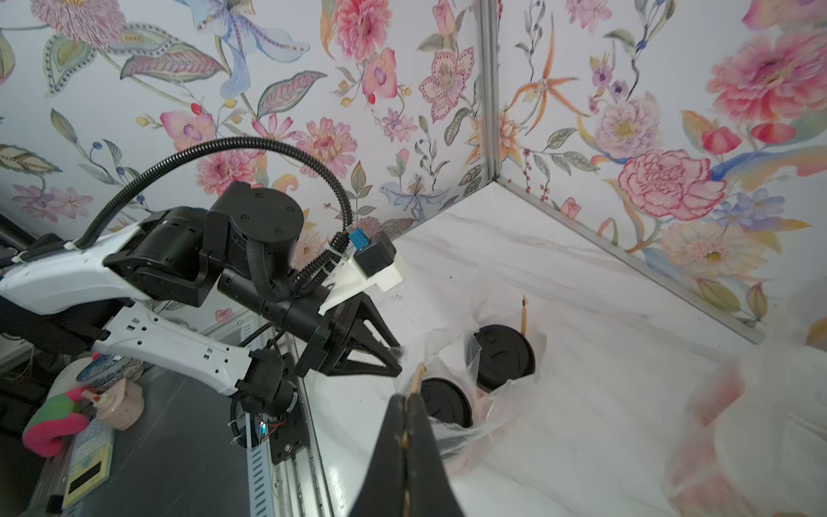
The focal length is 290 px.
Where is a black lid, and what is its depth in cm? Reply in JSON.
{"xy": [506, 356], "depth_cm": 36.7}
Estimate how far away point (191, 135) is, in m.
0.56
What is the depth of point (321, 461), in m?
0.51
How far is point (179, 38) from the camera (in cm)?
48.9
